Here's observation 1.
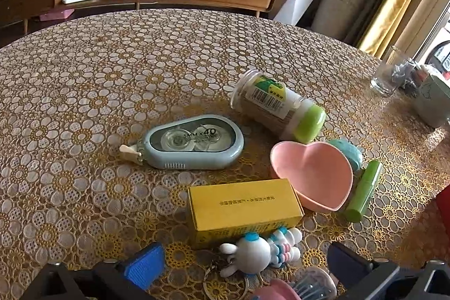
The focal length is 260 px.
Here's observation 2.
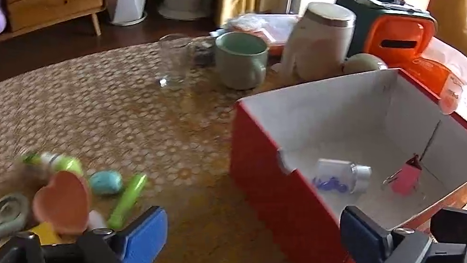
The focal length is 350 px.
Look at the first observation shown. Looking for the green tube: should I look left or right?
Right.
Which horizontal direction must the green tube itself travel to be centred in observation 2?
Right.
